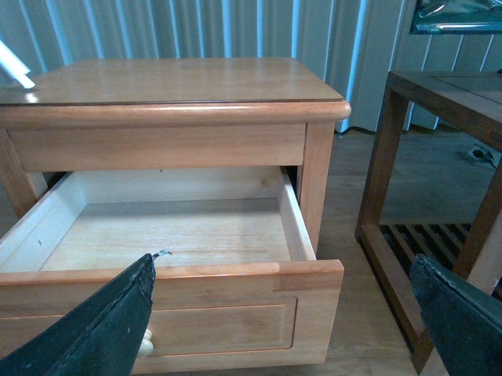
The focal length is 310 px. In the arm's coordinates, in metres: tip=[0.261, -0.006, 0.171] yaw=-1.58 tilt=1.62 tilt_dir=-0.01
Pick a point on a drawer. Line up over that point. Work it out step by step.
Drawer: at (173, 236)
Spot straight below the gripper: below the image
Error right in the image ≈ -0.131 m
Error up in the image ≈ 0.307 m
Image right, in the arm's axes = (cos(yaw), sin(yaw)) = (cos(-1.58), sin(-1.58)) = (-0.009, -1.000)
Image up, in the arm's axes = (-sin(yaw), cos(yaw)) = (1.000, -0.009)
Move = error right × image right + error up × image up = -0.131 × (-0.009, -1.000) + 0.307 × (1.000, -0.009) = (0.308, 0.128) m
New position = tip + move = (0.261, -0.006) + (0.308, 0.128) = (0.569, 0.122) m
Length of the move = √(0.308² + 0.128²) = 0.334 m
Lined up before moving (within 0.02 m)? 0.334 ≥ 0.02, so no
